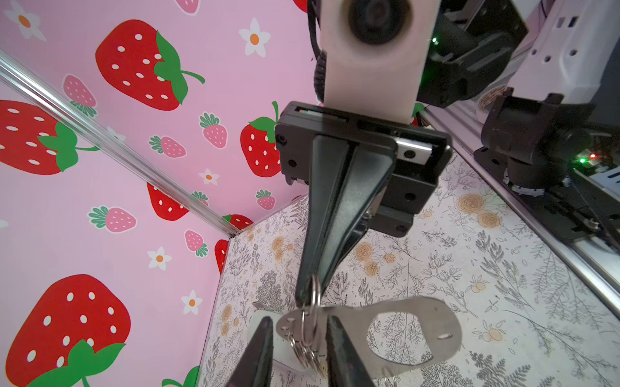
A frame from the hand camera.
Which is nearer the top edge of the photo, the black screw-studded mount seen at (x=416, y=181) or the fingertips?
the black screw-studded mount seen at (x=416, y=181)
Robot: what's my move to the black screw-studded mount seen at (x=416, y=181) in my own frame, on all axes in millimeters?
right 71 millimetres; up 40 millimetres; forward 60 millimetres
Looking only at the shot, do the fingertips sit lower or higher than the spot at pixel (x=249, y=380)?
higher
